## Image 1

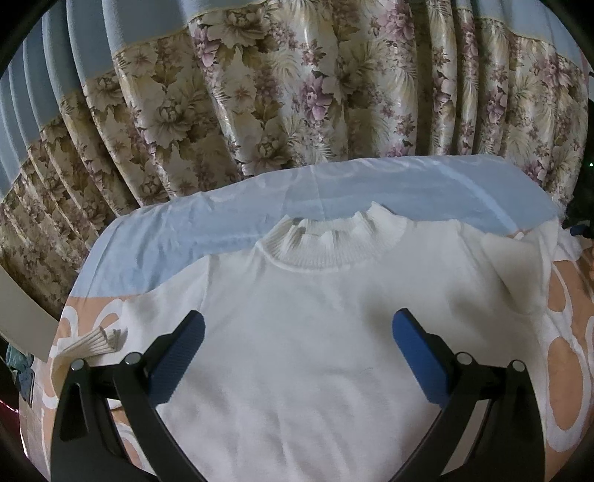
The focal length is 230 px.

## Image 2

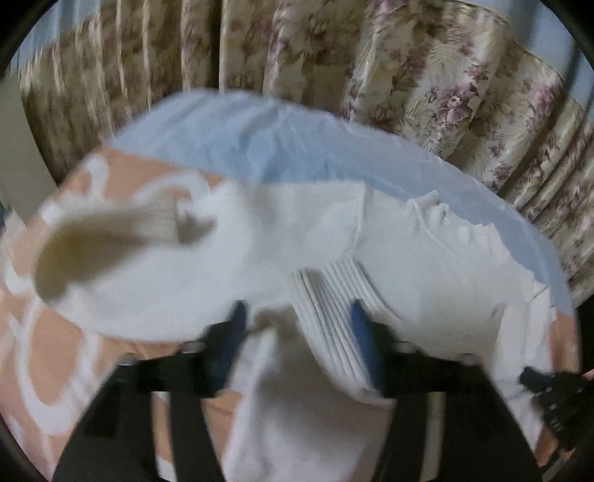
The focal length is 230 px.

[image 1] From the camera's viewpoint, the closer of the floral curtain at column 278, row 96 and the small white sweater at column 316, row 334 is the small white sweater.
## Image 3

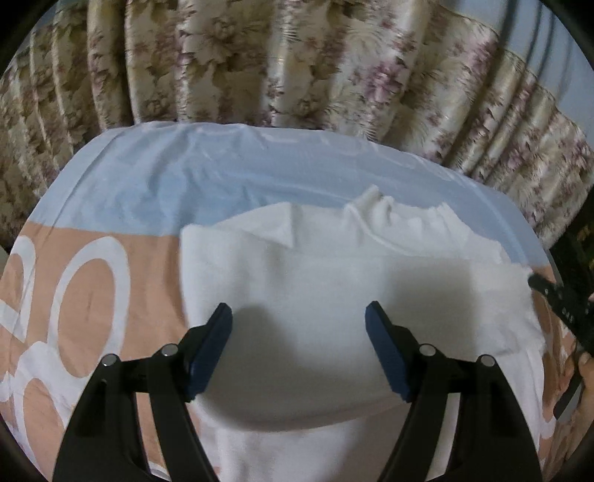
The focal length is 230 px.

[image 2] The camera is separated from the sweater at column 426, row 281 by 18.6 cm.
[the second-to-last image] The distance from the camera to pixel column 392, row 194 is 25.8 cm.
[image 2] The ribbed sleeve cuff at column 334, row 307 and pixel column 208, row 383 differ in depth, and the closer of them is pixel column 208, row 383.
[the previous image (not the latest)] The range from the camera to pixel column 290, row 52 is 37.6 cm.
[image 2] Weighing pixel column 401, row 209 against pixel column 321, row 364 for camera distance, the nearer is pixel column 321, row 364.
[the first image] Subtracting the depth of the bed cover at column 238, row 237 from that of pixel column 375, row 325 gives -12.2 cm.
